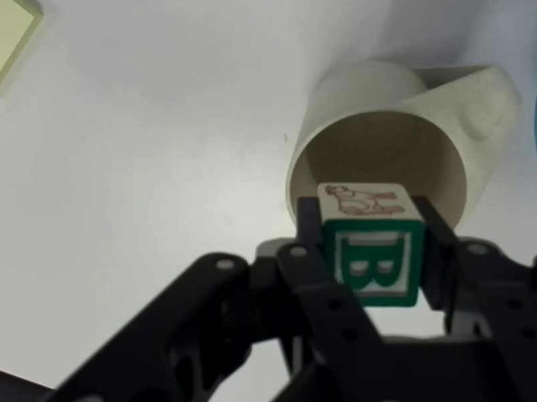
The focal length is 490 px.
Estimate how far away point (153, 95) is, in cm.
31.4
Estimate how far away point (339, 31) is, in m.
0.28
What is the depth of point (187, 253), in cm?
35.9
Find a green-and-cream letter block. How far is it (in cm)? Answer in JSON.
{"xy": [375, 261], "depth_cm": 14.9}
